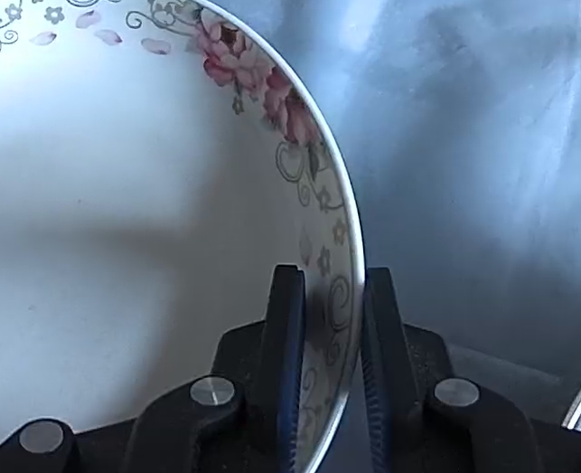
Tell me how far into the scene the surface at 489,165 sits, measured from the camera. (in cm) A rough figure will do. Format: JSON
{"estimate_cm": 16}
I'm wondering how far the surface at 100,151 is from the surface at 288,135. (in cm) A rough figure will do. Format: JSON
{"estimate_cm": 7}
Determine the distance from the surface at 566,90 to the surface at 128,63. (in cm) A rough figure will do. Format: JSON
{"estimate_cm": 15}
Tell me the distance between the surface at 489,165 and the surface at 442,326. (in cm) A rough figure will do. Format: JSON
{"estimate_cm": 5}
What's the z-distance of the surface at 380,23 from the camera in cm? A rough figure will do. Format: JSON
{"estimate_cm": 18}
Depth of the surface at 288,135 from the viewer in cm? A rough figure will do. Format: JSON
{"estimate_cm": 14}
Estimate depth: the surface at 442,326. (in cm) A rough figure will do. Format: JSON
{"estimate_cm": 15}
